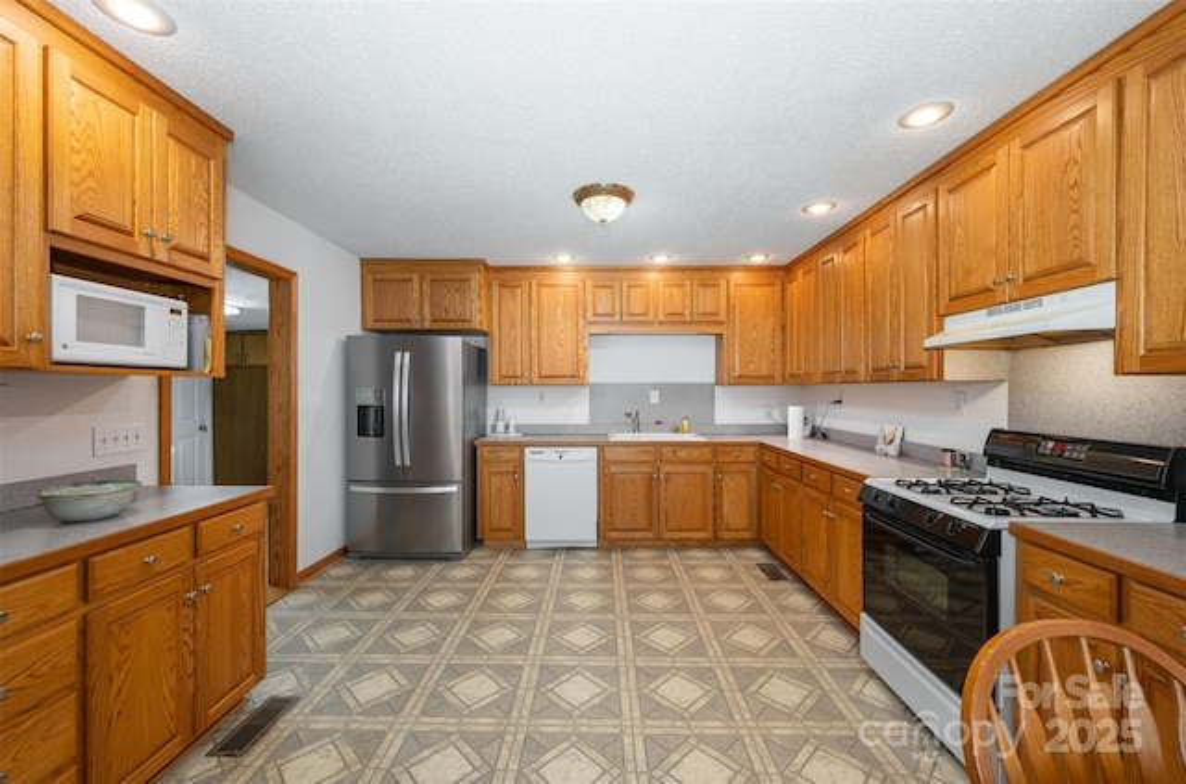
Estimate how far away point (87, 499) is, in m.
1.473
